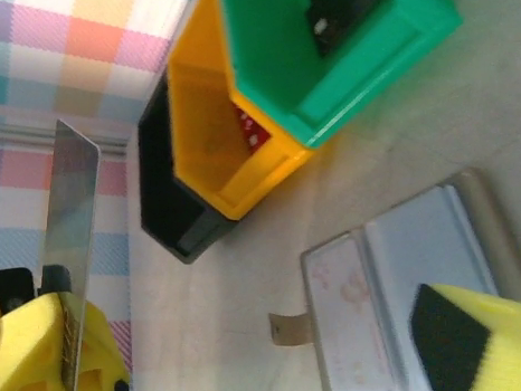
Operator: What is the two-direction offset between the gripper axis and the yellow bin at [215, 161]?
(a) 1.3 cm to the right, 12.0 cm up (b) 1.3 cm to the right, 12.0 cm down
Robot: (b)
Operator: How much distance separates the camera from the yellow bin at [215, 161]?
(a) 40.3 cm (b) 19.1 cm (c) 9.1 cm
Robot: (a)
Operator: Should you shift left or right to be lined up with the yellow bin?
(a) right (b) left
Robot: (a)
